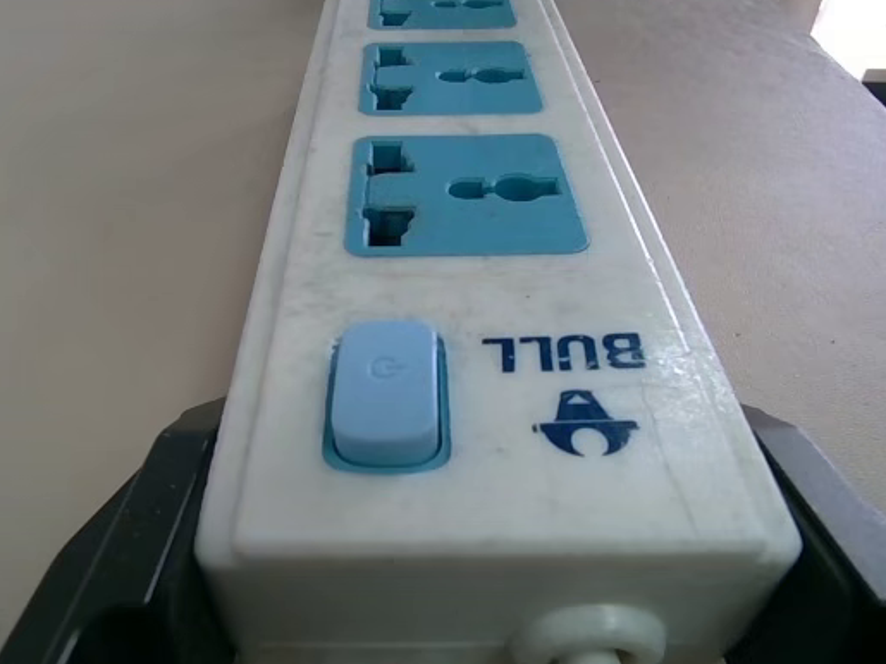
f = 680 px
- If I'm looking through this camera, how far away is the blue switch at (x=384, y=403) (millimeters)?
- Around 69 mm.
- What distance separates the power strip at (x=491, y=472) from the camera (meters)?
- The power strip at (x=491, y=472) sits about 0.07 m away.
